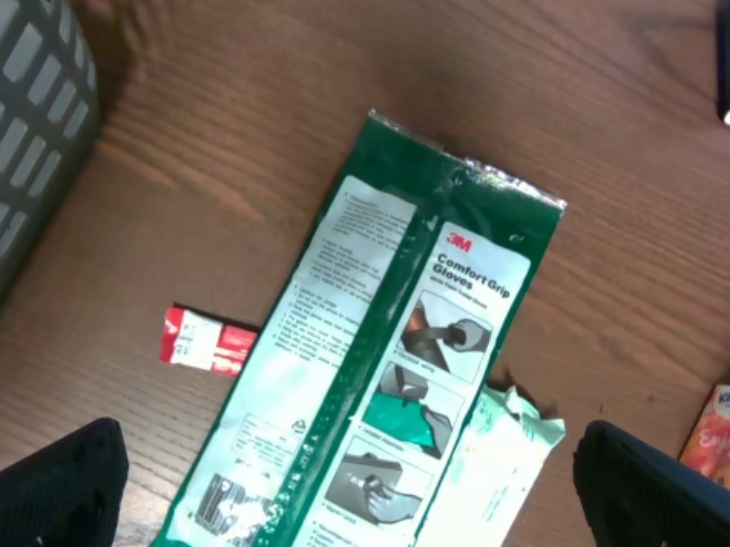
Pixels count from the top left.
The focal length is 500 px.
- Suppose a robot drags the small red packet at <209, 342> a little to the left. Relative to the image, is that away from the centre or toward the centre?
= away from the centre
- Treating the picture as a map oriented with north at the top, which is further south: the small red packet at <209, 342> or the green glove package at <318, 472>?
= the green glove package
